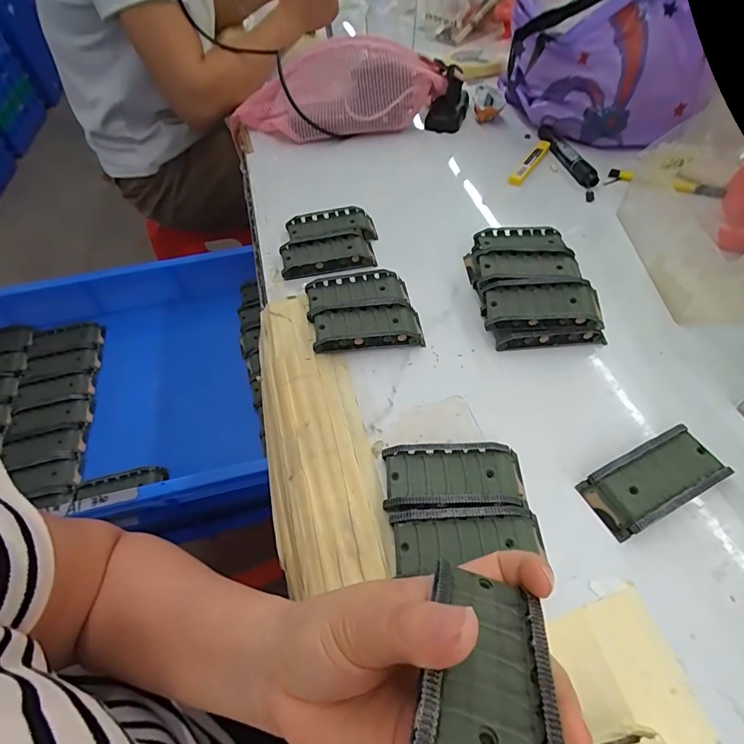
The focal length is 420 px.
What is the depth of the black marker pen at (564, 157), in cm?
55.3
